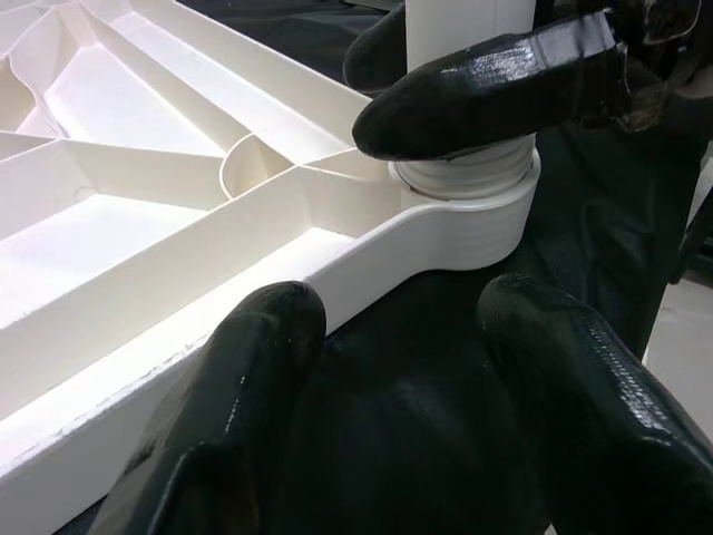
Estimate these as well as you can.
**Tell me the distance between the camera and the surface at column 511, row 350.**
8.1 centimetres

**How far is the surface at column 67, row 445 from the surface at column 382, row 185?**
11.6 centimetres

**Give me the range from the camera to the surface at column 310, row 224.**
18.0 centimetres

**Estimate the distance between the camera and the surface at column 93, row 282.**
13.1 centimetres

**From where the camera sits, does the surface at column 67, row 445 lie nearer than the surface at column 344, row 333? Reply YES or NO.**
YES

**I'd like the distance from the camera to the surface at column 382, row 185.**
16.1 centimetres

